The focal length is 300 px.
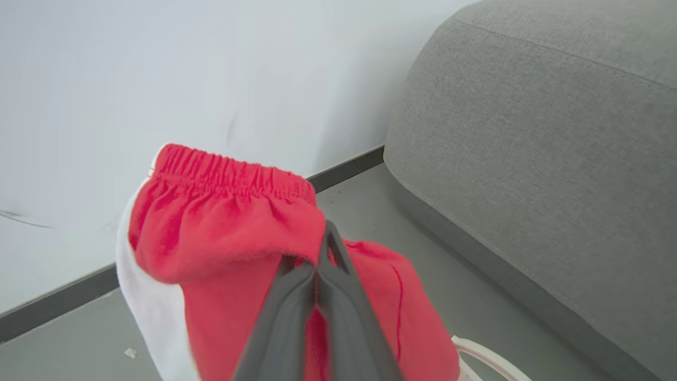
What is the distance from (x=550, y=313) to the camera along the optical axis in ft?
1.18

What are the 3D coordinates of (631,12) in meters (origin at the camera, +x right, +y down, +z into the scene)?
(0.285, -0.174, 0.299)

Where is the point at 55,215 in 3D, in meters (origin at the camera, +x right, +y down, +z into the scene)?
(-0.323, 0.027, 0.313)

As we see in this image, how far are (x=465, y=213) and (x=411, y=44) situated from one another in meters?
0.30

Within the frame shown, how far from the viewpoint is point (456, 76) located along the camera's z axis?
0.36 m

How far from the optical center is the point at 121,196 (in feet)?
1.16

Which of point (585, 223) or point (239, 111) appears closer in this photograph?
point (585, 223)

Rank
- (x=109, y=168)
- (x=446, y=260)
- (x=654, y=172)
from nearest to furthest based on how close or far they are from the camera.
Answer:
(x=654, y=172) → (x=109, y=168) → (x=446, y=260)

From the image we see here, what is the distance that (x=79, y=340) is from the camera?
34.0 cm

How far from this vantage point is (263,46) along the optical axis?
1.172 feet

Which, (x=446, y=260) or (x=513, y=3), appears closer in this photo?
(x=513, y=3)

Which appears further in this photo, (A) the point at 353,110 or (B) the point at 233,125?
(A) the point at 353,110

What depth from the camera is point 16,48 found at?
0.716 ft

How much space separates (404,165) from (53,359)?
520 mm

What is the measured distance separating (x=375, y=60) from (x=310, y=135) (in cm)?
15.5

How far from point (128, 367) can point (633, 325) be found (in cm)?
53.6

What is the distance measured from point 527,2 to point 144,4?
38.6cm

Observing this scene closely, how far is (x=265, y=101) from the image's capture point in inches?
16.13

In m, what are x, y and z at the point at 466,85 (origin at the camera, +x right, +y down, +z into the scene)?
(0.143, -0.118, 0.351)

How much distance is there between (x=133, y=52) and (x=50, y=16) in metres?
0.06

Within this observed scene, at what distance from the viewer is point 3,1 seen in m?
0.20

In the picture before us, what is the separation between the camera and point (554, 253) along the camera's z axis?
315 mm

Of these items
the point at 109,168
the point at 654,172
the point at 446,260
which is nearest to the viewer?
the point at 654,172
